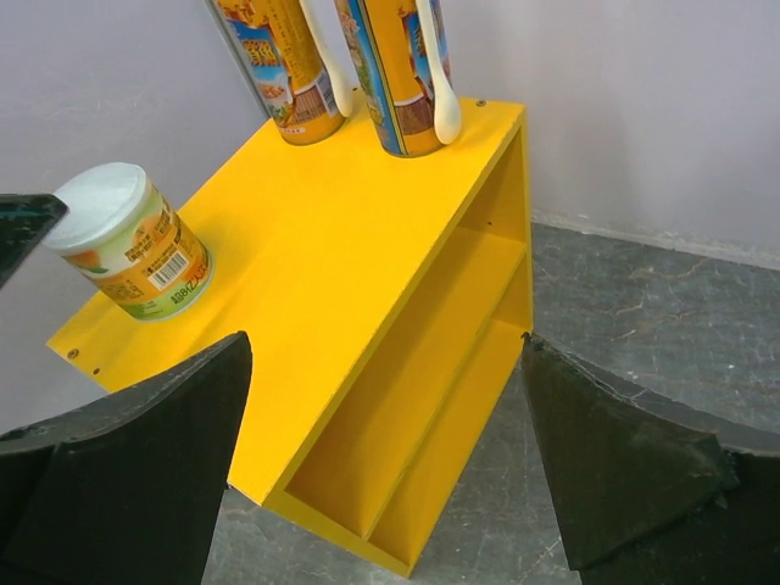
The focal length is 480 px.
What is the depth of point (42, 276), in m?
0.643
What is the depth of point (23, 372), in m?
0.655
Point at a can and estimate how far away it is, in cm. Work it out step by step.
Pixel: (120, 234)
Edges: (94, 285), (163, 199)
Size in the image = sqrt((163 - 94)^2 + (285 - 199)^2) = 110 px
True size: about 7.1 cm
Depth = focal length * true size / size in the image = 480 * 7.1 / 110 = 31.0 cm
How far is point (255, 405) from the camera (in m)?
0.278
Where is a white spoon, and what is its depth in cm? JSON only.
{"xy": [447, 122], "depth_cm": 34.3}
